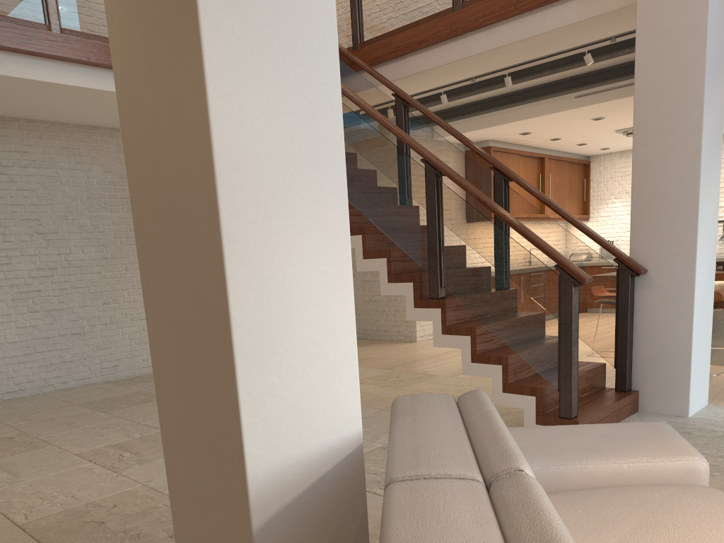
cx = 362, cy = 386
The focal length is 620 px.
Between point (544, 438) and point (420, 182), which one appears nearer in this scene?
point (544, 438)

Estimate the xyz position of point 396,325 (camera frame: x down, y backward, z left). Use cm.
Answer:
(-90, -911, -51)

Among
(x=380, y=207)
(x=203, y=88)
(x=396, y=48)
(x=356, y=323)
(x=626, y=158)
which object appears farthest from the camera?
(x=626, y=158)

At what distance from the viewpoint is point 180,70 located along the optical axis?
4.88ft

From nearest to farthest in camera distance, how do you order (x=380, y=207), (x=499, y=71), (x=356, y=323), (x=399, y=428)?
1. (x=399, y=428)
2. (x=380, y=207)
3. (x=499, y=71)
4. (x=356, y=323)

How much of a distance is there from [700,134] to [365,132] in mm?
2294

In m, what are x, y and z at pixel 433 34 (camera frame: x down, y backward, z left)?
(-3.07, -5.38, -0.63)

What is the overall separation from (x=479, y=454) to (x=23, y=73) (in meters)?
5.41

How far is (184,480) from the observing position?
6.14 feet

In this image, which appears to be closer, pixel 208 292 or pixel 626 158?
pixel 208 292

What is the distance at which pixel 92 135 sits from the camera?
6.88m

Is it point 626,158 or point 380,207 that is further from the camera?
point 626,158

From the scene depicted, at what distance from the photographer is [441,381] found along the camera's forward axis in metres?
6.12

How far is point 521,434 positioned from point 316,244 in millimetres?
1228

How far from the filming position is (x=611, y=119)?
8.06 meters

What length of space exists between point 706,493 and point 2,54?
5.83m

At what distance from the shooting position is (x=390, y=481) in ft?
4.84

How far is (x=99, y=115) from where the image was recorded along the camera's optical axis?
21.1 feet

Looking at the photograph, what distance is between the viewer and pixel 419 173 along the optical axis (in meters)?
4.42

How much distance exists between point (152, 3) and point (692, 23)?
379cm

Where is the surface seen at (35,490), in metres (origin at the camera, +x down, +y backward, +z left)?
(0.62, -3.70, 1.96)

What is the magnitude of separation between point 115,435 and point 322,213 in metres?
3.70

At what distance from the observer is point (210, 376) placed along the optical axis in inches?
65.3
